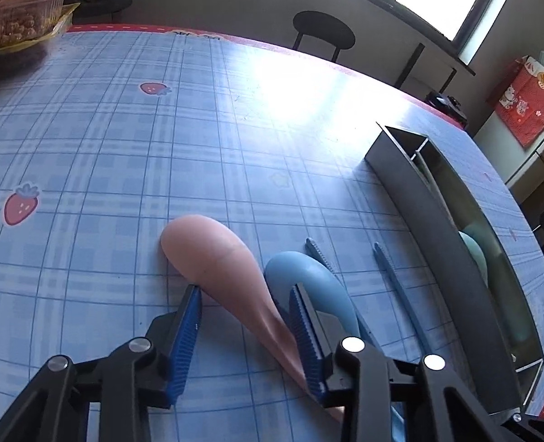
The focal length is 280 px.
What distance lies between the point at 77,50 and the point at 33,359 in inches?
13.31

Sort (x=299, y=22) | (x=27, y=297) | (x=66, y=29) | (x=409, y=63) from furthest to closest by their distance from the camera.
(x=409, y=63) > (x=299, y=22) > (x=66, y=29) > (x=27, y=297)

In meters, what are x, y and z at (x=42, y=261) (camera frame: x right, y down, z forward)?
(-0.114, 0.020, 0.104)

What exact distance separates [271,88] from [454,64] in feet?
5.414

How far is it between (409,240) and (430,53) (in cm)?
153.9

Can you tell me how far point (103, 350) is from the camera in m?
0.095

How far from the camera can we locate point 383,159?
0.242 meters

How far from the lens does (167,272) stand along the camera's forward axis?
130mm

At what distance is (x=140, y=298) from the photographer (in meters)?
0.116

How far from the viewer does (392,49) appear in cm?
112.5

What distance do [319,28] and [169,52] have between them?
831 mm

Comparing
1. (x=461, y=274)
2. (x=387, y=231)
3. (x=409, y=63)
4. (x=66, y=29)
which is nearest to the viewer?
(x=461, y=274)

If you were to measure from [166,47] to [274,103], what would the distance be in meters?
0.166

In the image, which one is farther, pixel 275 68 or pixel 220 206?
pixel 275 68

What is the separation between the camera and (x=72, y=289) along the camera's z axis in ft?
0.343

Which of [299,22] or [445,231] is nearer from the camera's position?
[445,231]

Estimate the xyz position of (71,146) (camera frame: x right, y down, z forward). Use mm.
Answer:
(-136, -53, 150)

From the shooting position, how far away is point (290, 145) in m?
0.230

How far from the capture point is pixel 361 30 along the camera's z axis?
102.6cm

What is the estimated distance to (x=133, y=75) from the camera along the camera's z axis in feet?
0.735

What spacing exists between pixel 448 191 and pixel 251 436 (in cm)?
28.5

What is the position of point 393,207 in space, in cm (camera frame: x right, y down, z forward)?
(10.8, -1.2, 23.2)
